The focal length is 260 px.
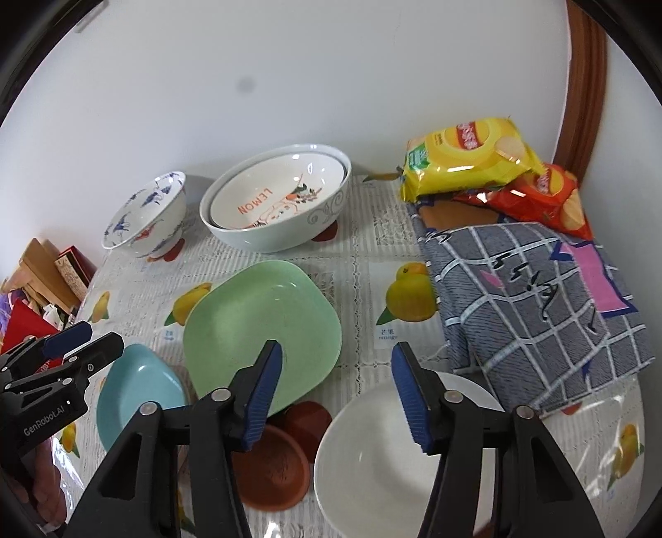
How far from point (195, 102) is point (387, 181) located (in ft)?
1.093

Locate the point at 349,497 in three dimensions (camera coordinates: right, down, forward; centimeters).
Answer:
(0.8, 13.2, 11.5)

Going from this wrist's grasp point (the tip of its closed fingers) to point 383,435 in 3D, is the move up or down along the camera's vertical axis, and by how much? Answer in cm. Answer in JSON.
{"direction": "down", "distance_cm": 7.8}

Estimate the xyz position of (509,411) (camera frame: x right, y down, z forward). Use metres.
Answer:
(0.107, 0.079, 0.115)

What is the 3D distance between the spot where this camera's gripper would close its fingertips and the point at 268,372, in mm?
45

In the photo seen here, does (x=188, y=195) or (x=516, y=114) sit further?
(x=188, y=195)

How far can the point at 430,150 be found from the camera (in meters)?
0.269

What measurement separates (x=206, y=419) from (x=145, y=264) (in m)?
0.401

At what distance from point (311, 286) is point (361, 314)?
0.053 m

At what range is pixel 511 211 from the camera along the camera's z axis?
0.849ft

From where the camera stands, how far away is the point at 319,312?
0.790ft

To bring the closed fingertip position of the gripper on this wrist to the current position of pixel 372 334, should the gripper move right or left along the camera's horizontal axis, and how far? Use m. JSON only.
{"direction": "right", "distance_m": 0.032}

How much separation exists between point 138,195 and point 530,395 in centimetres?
58.5

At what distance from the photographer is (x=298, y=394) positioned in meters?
0.179

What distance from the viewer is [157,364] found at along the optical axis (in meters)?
0.200

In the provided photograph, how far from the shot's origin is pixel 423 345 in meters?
0.210

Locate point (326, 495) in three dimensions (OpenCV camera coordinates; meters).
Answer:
(-0.005, 0.120, 0.106)

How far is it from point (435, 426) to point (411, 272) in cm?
19.4

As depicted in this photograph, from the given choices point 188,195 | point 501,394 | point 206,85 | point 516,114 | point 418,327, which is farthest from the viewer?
point 188,195

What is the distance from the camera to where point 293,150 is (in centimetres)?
34.0

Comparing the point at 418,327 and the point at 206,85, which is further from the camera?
the point at 206,85

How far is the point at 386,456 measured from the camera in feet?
0.524

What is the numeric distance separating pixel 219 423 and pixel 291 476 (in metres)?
0.143

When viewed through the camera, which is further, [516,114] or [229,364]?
[516,114]

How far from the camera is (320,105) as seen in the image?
0.306 m

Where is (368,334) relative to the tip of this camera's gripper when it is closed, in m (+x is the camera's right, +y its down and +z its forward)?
(0.027, 0.010, 0.095)

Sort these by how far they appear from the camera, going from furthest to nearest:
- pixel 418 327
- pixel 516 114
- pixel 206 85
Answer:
pixel 516 114 → pixel 206 85 → pixel 418 327
